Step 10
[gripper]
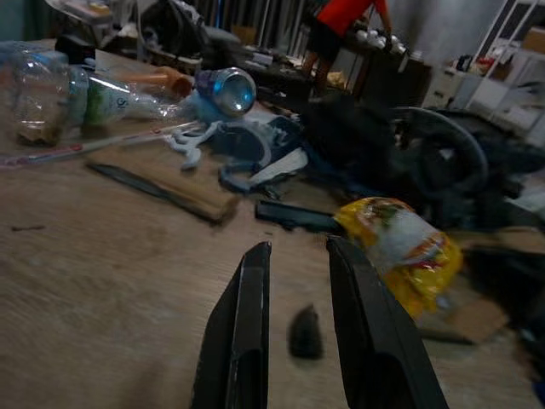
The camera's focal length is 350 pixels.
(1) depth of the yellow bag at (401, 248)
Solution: 25.1 centimetres
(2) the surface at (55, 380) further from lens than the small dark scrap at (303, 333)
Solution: No
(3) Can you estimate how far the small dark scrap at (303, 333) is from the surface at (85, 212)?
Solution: 18.0 centimetres
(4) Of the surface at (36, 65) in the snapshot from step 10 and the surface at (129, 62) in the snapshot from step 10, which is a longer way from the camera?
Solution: The surface at (129, 62) in the snapshot from step 10
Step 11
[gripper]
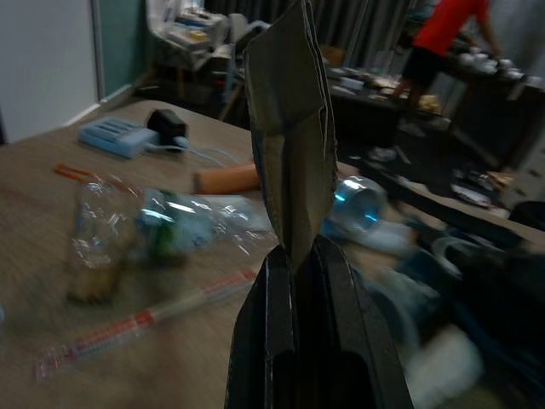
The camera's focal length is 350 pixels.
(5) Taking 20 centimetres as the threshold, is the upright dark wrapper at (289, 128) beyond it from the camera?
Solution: No
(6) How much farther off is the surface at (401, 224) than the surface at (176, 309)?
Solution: 13.8 centimetres
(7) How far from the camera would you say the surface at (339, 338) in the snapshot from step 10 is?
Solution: 8.6 centimetres
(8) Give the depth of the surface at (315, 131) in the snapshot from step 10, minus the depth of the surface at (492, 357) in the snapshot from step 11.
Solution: 16.6 centimetres
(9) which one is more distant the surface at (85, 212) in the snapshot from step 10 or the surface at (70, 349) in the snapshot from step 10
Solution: The surface at (85, 212) in the snapshot from step 10
